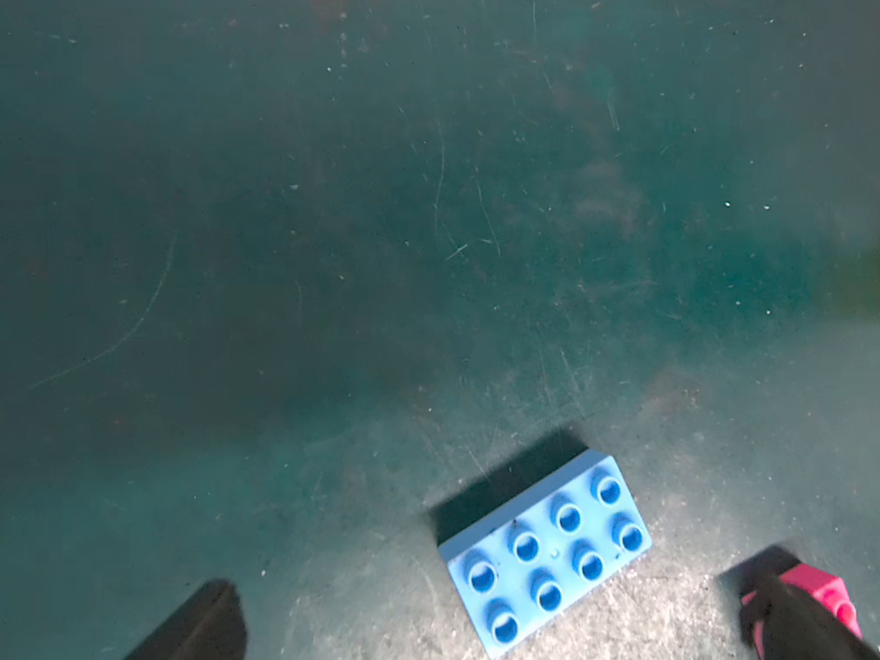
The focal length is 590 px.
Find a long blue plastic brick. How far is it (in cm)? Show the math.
Position in the image: (528, 561)
Endpoints: (464, 604), (631, 496)
Apparent size = √((631 − 464)² + (604 − 496)²) = 199 px
Real size ≈ 6.1 cm
Depth = focal length × real size / apparent size = 590 × 6.1 / 199 = 18.1 cm
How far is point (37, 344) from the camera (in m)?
0.173
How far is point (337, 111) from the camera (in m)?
0.204
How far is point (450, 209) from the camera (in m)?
0.209
